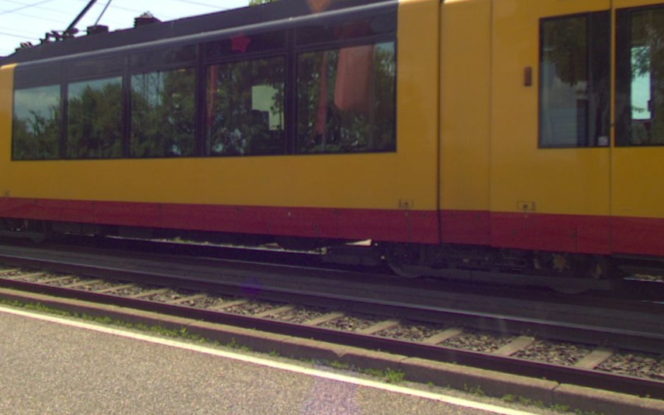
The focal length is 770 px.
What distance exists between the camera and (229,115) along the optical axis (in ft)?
46.5

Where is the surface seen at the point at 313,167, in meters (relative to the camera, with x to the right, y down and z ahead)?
(-0.25, -0.50, 9.86)

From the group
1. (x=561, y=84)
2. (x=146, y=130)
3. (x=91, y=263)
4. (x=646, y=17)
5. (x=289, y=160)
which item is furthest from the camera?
(x=146, y=130)

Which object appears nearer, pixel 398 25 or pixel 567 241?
pixel 567 241

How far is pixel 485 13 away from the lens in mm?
8591

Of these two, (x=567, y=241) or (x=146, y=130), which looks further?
(x=146, y=130)

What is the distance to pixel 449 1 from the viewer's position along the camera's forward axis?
28.5 feet

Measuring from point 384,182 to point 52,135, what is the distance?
664cm

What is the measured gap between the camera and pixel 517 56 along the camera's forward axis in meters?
10.0

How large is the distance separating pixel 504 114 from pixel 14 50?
9.68 meters

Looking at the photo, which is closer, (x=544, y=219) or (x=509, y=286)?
(x=544, y=219)

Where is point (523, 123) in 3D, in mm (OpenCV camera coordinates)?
(1987, -862, 8389)

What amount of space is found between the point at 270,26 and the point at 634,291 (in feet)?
17.5

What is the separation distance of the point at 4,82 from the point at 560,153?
10299 mm

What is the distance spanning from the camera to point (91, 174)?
12.4 m

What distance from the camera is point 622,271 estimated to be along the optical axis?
26.8ft

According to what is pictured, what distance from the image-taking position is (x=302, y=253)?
490 inches

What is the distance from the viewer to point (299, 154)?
33.4 feet

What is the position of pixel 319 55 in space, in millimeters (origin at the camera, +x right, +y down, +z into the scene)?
(-203, -2168, 11269)

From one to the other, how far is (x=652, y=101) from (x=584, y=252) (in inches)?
61.9

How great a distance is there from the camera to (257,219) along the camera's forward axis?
10.4 meters

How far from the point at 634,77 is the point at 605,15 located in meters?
0.67

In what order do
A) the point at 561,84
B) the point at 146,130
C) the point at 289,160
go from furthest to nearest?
the point at 146,130, the point at 289,160, the point at 561,84
